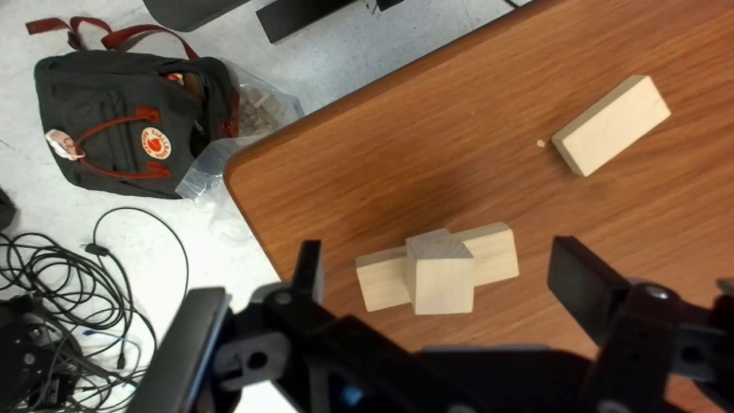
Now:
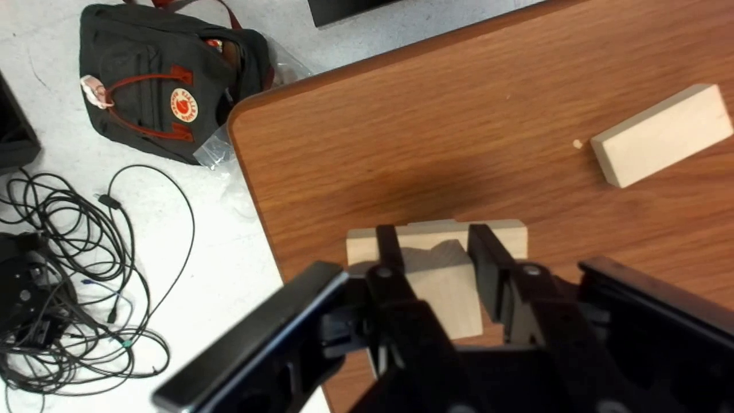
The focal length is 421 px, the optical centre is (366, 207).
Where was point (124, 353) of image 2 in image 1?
hidden
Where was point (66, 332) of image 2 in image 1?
[78, 387]
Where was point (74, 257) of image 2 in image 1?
[71, 311]
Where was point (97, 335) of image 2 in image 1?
[109, 383]
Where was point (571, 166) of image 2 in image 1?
[539, 164]
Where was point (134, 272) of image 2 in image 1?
[135, 314]
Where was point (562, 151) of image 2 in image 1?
[528, 152]
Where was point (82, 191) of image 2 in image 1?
[67, 245]
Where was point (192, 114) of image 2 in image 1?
[166, 150]
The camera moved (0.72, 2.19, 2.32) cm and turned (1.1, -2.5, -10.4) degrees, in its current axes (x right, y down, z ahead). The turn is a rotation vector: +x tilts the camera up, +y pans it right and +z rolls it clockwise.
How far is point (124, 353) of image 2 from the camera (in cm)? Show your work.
In image 1: hidden, so can't triangulate
Estimated depth ≈ 119.6 cm
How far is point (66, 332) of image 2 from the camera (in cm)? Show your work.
In image 1: (78, 387)
Lens distortion: small
Without the rotation = (78, 387) rotated by (-1.1, 2.5, 10.4) degrees = (75, 339)
Disparity in x = 75 - 66 = 9 px, too small to triangulate
Estimated depth ≈ 118.0 cm
